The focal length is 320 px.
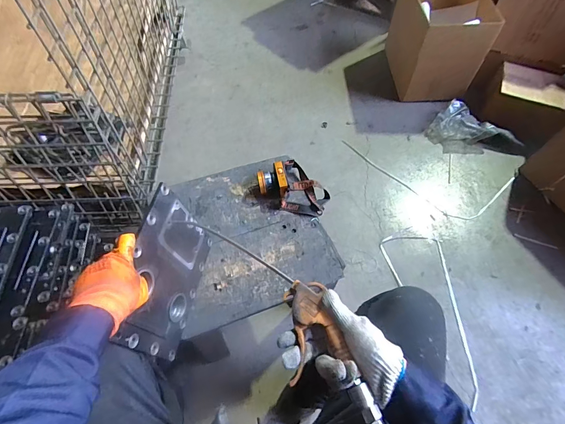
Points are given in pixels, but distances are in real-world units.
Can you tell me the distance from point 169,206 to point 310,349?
1.060ft

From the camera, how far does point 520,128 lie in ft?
3.72

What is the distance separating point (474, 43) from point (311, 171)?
0.76 meters

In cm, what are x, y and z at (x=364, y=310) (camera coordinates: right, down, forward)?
(14.6, 17.4, 57.5)

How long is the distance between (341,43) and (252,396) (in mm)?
1510

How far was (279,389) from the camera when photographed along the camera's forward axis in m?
0.82

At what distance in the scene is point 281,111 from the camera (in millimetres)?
1300

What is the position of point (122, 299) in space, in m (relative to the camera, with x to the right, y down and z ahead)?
(-0.202, 0.110, 0.408)

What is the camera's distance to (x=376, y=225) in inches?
41.76

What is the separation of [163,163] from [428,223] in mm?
933

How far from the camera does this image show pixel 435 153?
1195 millimetres

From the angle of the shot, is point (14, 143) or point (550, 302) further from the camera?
point (550, 302)

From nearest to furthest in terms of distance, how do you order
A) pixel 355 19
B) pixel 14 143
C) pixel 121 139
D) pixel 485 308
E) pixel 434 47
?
pixel 14 143, pixel 121 139, pixel 485 308, pixel 434 47, pixel 355 19

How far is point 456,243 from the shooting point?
100.3 cm

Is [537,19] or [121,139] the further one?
[537,19]

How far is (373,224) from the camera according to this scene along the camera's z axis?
1062 millimetres

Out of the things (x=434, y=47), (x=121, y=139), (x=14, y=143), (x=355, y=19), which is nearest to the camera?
(x=14, y=143)

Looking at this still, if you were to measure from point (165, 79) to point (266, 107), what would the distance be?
1.281 feet

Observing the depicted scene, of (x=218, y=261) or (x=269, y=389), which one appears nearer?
(x=218, y=261)

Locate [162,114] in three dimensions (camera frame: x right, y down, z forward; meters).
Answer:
(-0.407, -0.330, 1.093)

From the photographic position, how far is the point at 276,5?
1693mm

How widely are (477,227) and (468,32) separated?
2.313 ft

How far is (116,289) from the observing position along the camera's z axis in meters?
0.41
